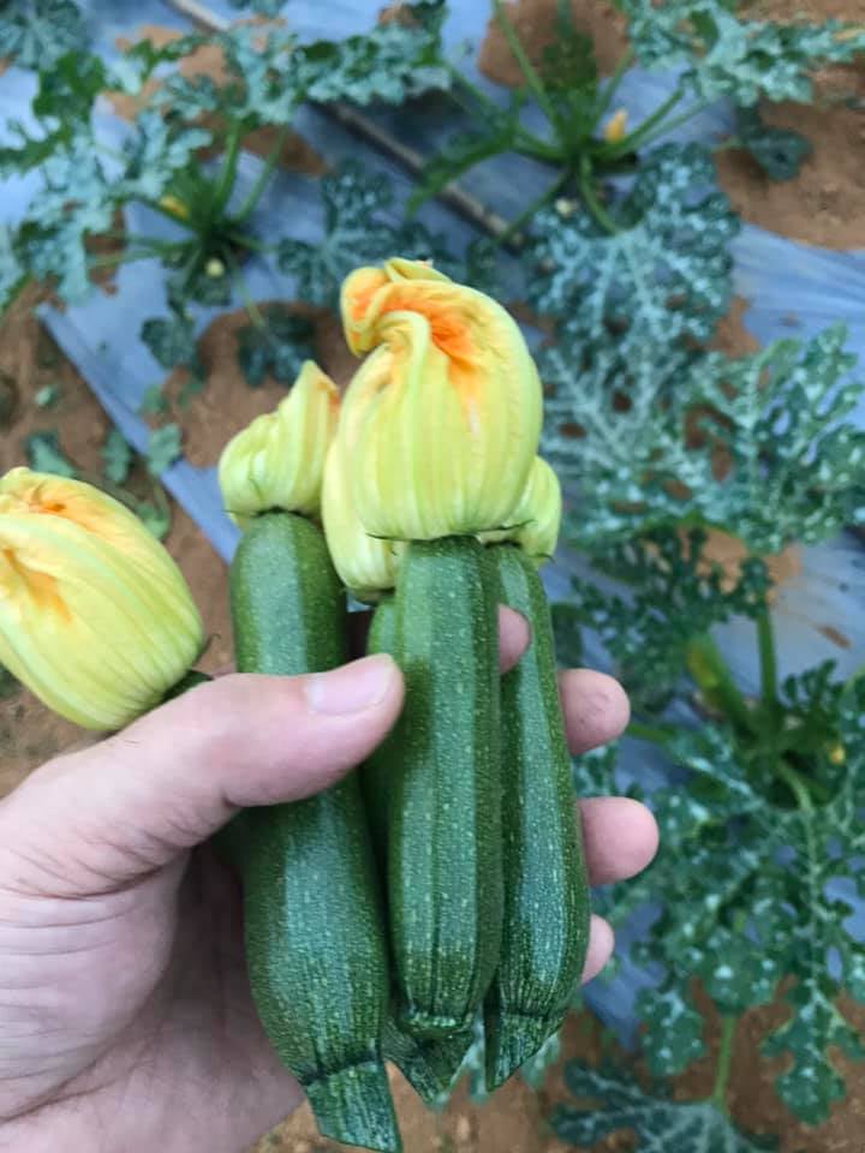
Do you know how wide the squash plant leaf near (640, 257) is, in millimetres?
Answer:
roughly 211 mm
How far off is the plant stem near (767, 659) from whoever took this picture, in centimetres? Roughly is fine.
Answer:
roughly 135 cm
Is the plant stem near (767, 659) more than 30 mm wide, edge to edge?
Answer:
no
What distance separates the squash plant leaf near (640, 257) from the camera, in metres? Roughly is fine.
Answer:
roughly 1.51 m
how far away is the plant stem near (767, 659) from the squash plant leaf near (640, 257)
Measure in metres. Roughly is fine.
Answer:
roughly 0.44 m
